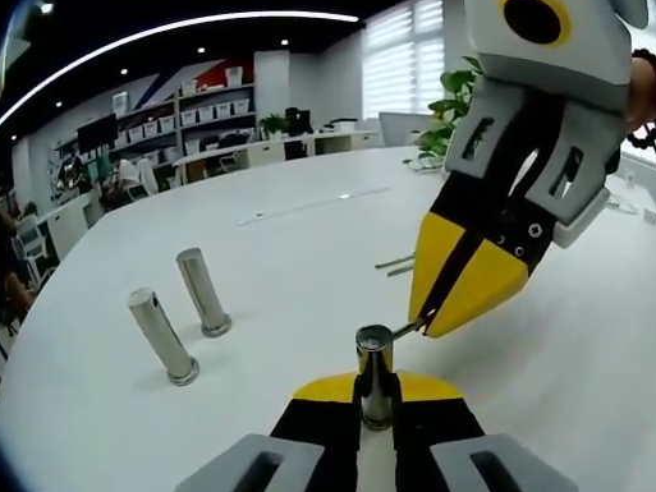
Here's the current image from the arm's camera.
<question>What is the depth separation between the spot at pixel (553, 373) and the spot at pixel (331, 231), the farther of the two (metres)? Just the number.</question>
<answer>0.229</answer>
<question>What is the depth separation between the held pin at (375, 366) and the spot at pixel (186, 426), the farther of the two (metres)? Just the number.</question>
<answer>0.022</answer>
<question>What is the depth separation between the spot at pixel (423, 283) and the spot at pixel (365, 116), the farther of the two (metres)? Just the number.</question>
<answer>4.133</answer>
